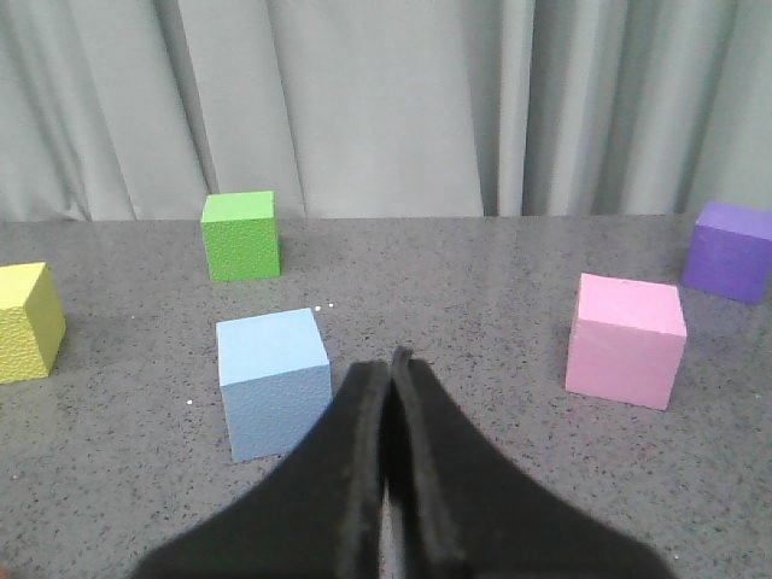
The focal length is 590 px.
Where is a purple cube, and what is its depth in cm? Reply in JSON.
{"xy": [730, 253], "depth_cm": 48.3}
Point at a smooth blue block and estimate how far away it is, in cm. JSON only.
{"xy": [274, 364], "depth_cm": 33.5}
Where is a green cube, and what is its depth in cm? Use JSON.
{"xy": [239, 228], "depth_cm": 51.1}
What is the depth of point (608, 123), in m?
0.66
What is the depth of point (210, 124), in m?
0.59
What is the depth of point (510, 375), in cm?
41.5
